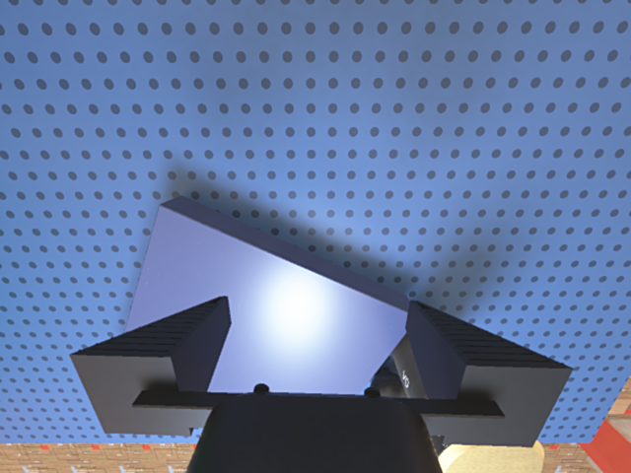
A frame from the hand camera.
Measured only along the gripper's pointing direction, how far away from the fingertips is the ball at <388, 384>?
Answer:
7.7cm
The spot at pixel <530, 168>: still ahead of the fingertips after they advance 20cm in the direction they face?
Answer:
nope
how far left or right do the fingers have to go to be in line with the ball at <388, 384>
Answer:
7.2cm right
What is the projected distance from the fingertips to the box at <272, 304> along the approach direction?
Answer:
6.8cm
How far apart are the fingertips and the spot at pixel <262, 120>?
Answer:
15.0cm
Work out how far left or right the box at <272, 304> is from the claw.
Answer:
3.9cm left
